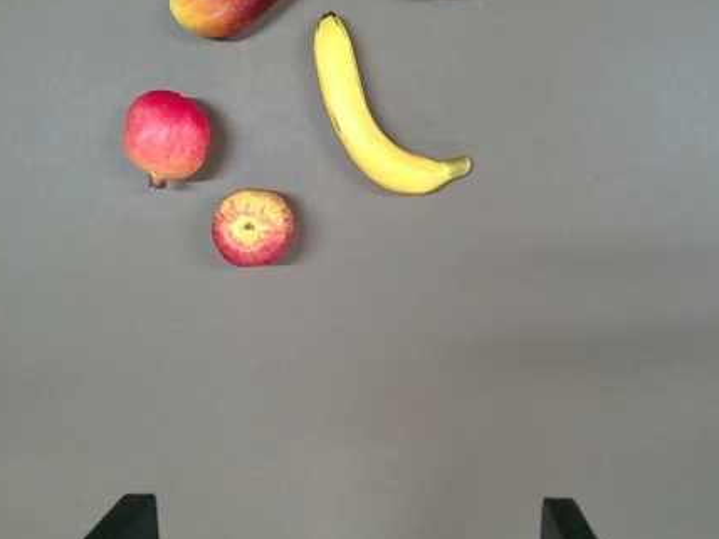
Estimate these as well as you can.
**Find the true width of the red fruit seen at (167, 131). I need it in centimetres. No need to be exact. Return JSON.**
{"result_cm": 8}

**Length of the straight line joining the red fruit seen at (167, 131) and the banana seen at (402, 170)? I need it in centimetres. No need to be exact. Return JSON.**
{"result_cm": 21}

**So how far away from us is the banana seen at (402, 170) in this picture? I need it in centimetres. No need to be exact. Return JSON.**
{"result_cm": 60}

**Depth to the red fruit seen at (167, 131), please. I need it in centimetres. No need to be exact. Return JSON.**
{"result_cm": 56}

